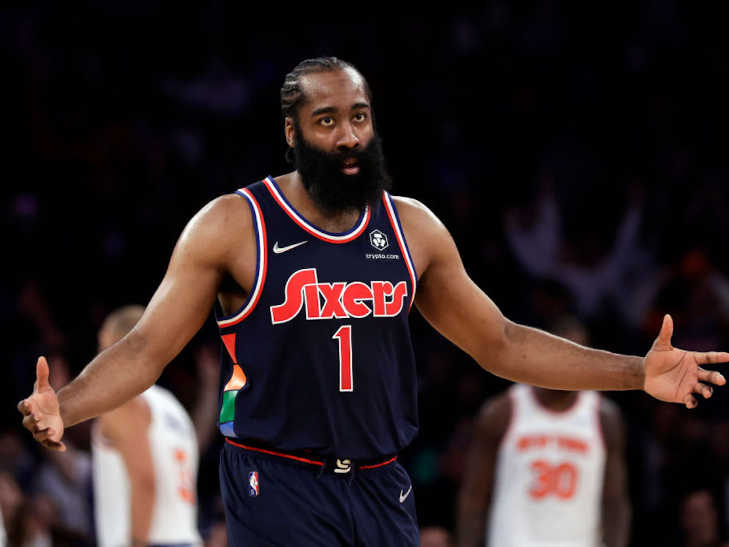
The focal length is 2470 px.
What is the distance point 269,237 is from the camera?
716cm

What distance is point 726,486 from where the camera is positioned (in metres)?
17.3

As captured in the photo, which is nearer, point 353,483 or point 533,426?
point 353,483

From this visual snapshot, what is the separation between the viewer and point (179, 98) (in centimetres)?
2314

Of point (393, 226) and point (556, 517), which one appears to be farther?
point (556, 517)

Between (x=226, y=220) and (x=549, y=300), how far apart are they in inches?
460

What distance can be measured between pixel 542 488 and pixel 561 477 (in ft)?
0.40

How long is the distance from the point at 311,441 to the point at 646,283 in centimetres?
1390

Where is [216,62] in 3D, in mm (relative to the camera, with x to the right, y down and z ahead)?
(-1406, -1996, 23394)

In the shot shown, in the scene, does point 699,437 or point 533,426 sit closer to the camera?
point 533,426

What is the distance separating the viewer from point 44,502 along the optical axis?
16912 millimetres

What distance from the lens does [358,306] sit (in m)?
7.08

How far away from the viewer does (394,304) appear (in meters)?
7.21

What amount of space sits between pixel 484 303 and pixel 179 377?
1180 cm

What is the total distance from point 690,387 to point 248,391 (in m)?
1.29

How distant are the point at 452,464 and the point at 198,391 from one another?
2097mm

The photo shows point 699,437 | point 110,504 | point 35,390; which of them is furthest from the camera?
point 699,437

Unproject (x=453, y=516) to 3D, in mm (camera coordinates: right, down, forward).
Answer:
(638, 1733, 17624)

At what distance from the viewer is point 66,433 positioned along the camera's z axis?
61.3ft

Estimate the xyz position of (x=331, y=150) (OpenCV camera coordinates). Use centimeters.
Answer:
(-10, -36, 730)

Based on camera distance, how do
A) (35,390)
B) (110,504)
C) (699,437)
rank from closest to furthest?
1. (35,390)
2. (110,504)
3. (699,437)

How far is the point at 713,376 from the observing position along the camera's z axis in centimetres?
706

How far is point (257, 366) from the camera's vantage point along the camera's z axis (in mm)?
7067
